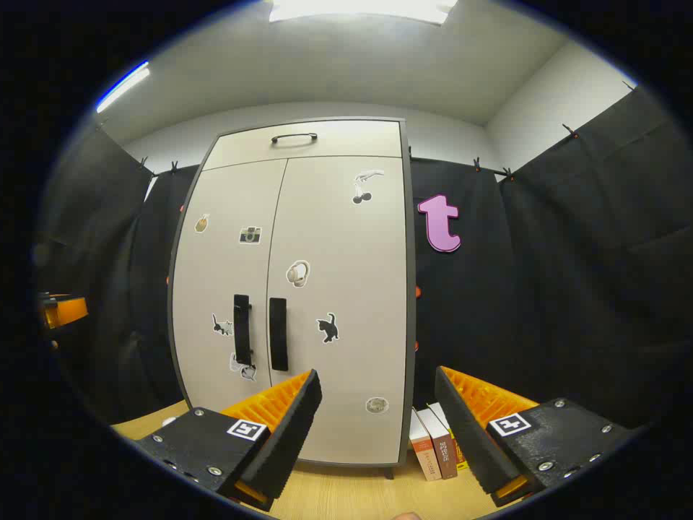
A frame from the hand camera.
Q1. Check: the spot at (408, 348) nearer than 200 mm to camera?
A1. No.

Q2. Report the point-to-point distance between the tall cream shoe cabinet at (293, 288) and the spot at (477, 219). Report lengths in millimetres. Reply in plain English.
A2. Around 836 mm, point to point.

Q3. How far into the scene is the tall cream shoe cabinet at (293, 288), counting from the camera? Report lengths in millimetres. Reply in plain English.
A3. About 420 mm from the camera.

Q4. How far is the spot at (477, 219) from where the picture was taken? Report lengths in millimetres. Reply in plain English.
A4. It's roughly 866 mm from the lens.

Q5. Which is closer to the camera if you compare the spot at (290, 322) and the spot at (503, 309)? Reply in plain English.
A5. The spot at (290, 322), by the look of it.

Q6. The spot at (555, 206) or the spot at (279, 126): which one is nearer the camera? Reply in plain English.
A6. Pretty sure it's the spot at (279, 126).

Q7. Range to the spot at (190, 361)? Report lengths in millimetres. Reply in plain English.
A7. Looks like 421 mm.

